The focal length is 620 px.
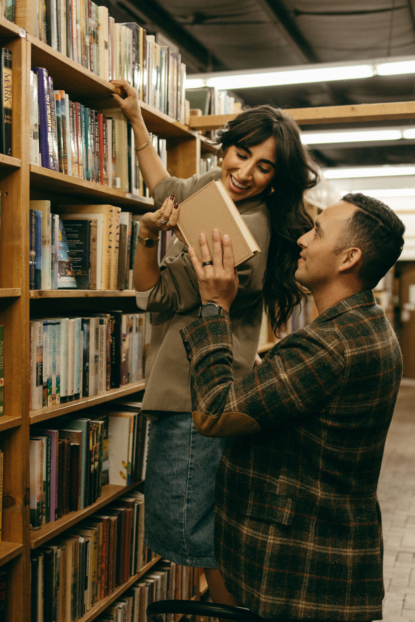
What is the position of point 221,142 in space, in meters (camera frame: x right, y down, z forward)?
(0.04, -0.45, 1.65)

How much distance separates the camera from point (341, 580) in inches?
44.3

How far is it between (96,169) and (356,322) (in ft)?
3.61

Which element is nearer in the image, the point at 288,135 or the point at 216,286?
the point at 216,286

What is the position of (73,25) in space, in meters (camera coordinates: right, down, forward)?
(-0.38, -0.80, 1.77)

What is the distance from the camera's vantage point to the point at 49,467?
1713 millimetres

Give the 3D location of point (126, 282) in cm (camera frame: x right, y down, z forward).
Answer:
(-27, -9, 208)

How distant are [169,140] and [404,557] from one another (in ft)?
9.23

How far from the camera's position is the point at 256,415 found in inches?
43.6

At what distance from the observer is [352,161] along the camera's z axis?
1082 cm

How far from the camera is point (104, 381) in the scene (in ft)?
6.53

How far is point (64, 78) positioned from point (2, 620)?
1435 mm

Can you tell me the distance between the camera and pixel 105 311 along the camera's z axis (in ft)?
7.62

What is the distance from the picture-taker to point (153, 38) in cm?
226

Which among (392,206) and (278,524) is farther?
(392,206)

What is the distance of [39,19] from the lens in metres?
1.61

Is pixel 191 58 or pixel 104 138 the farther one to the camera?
pixel 191 58

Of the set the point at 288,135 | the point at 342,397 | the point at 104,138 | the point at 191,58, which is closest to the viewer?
the point at 342,397

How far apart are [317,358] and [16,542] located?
939 mm

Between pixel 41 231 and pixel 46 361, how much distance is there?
34 centimetres

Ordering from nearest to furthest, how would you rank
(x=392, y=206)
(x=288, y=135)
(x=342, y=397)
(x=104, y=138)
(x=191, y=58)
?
1. (x=342, y=397)
2. (x=288, y=135)
3. (x=104, y=138)
4. (x=191, y=58)
5. (x=392, y=206)

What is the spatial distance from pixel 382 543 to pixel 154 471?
2.41 ft

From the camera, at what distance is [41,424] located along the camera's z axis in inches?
75.2
